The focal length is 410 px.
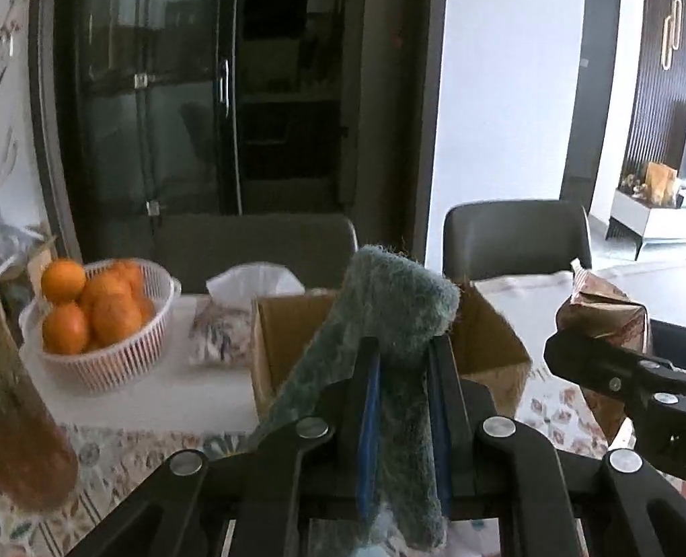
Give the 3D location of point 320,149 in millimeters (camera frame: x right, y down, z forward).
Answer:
(-102, -529, 1656)

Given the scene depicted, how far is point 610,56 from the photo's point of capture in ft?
7.317

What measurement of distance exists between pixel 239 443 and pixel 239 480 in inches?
16.04

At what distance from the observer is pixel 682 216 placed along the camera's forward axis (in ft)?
6.972

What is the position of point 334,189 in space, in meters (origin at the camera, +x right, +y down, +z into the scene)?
(-0.040, -0.379, 1.746)

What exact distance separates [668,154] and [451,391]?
3402 millimetres

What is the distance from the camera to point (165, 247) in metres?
0.685

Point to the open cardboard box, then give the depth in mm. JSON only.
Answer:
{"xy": [493, 346], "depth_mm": 399}

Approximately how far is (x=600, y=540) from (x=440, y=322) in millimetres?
82

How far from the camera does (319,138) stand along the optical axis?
1634 mm

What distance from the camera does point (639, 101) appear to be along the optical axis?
210.4 cm

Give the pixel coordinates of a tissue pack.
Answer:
(254, 288)

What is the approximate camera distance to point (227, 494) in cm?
6.9

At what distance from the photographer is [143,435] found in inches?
17.17

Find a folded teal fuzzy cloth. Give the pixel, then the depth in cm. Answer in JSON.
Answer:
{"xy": [392, 319], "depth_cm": 13.1}

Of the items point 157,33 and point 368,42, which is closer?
point 157,33

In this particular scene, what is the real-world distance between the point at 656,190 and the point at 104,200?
3.155 meters

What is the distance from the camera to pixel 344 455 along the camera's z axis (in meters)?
0.077

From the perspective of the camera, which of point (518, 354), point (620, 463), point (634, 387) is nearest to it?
point (620, 463)

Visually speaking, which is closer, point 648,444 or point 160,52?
point 648,444
